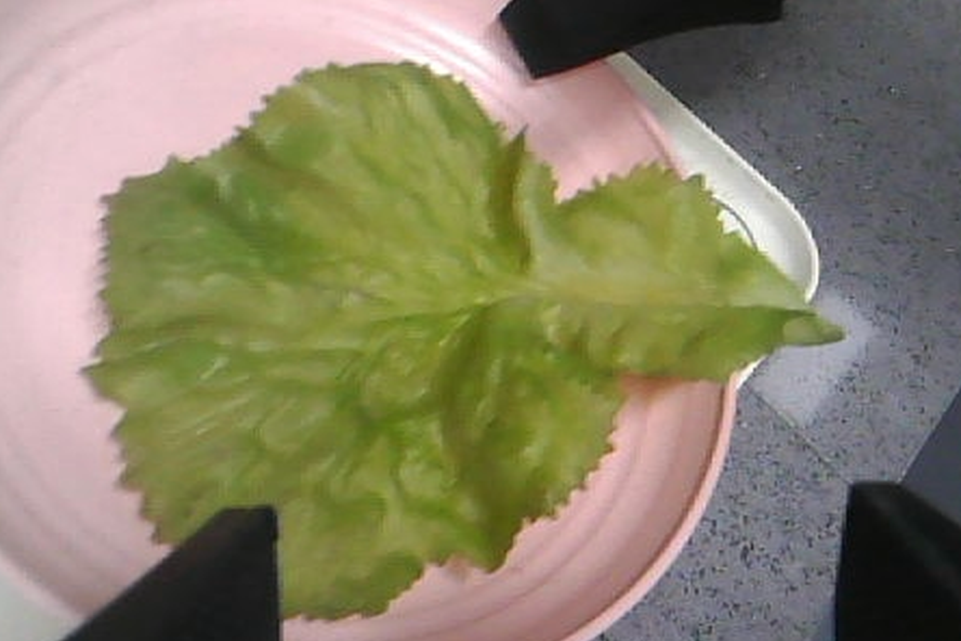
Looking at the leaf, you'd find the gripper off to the right in this shot.
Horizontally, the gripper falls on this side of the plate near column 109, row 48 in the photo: right
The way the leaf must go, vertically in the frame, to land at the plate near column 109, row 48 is up.
